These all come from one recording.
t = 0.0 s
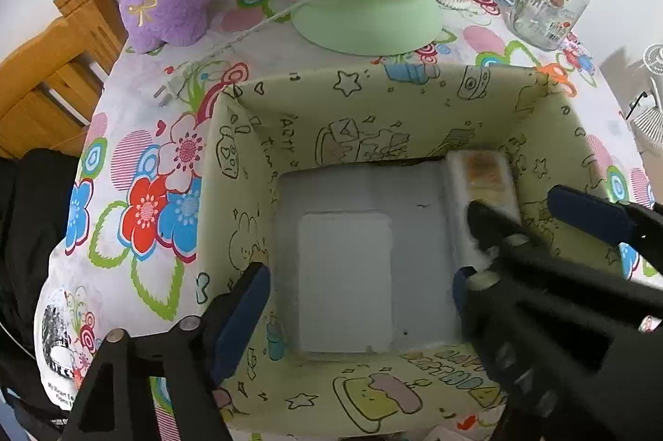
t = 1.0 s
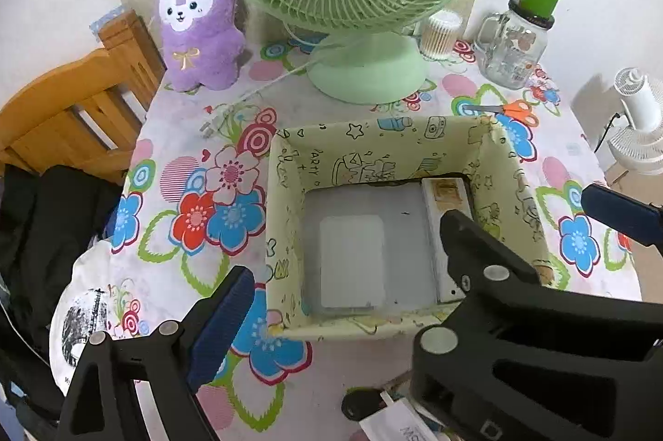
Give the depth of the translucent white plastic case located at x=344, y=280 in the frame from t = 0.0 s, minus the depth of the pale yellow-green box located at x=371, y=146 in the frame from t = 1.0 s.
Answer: -0.083 m
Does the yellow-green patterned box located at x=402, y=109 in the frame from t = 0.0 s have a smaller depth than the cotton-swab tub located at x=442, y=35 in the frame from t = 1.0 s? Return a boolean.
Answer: true
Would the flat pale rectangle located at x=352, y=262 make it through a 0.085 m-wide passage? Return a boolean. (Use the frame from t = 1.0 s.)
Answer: true
